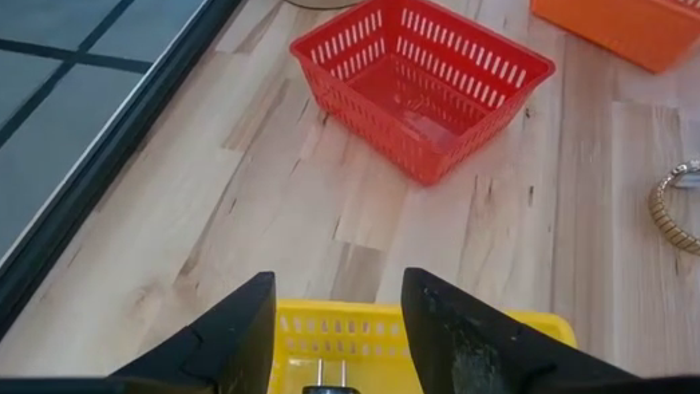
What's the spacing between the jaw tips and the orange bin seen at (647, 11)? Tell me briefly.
My estimate: 35.1 centimetres.
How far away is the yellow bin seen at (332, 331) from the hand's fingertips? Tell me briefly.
Roughly 12.3 centimetres.
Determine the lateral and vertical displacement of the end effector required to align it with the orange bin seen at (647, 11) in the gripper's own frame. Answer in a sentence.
Go 23.6 centimetres to the right and 8.7 centimetres up.
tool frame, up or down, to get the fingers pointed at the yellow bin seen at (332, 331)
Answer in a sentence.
In the tool frame, pointing straight at the yellow bin seen at (332, 331) requires the gripper to move down.
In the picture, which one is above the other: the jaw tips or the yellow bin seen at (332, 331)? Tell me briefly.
In the picture, the jaw tips are above the yellow bin seen at (332, 331).
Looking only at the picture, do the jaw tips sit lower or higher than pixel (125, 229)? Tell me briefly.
The jaw tips are lower in the picture.
